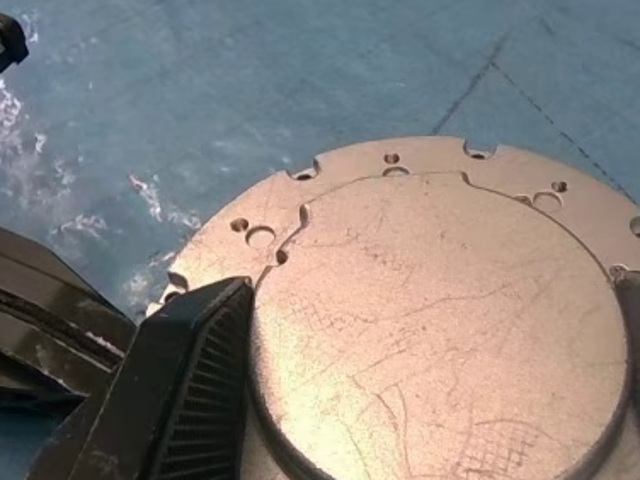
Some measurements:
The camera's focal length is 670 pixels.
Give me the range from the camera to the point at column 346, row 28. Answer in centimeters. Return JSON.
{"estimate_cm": 23.7}
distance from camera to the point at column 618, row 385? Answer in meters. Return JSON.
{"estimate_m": 0.090}
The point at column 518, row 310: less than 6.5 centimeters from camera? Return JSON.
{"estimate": false}
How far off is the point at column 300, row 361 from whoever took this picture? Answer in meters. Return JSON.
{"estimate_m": 0.097}
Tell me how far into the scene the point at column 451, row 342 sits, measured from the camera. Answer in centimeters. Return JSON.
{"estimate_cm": 9.6}
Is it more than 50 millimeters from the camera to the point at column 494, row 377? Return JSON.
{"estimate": true}
